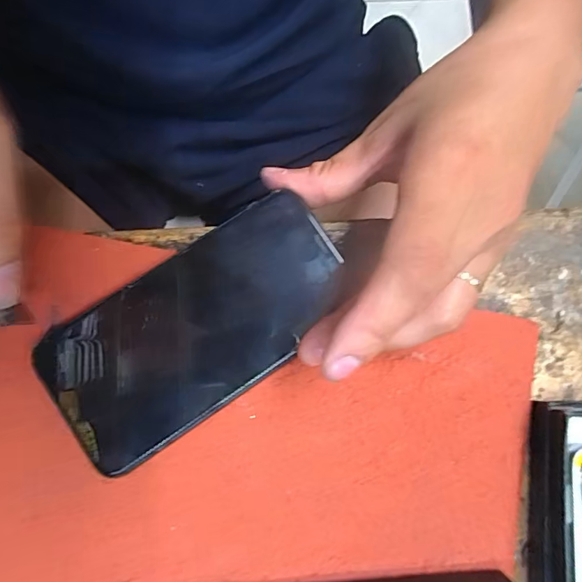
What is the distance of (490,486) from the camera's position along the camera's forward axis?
20.1 cm

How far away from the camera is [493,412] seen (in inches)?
8.15

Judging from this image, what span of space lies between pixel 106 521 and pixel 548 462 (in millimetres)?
195

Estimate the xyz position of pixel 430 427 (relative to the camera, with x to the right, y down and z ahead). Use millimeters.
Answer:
(65, 64, 205)

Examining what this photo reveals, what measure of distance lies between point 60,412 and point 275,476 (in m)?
0.099

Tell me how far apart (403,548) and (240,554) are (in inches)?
2.86

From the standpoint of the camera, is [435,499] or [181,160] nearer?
[435,499]

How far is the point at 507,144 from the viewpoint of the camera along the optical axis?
16.9 centimetres

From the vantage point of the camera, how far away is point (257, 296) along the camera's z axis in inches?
7.92

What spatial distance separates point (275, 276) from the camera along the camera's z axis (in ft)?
0.664

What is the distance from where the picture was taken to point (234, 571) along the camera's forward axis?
0.625 ft

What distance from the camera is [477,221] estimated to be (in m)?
0.159

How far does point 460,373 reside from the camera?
209mm

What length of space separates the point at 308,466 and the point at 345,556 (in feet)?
0.137

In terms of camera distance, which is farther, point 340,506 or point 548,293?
point 548,293

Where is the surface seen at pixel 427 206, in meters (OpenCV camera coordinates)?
(0.047, -0.029, 0.151)

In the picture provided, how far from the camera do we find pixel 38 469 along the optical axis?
19.1cm

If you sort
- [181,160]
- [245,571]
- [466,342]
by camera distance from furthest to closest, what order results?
[181,160]
[466,342]
[245,571]

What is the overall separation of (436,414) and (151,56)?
0.285 m

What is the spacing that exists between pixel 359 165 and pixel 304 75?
0.214 m

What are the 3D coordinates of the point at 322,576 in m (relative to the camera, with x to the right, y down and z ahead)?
(0.014, 0.125, 0.193)

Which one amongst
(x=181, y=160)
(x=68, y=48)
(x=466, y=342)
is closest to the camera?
(x=466, y=342)

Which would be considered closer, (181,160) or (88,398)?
(88,398)
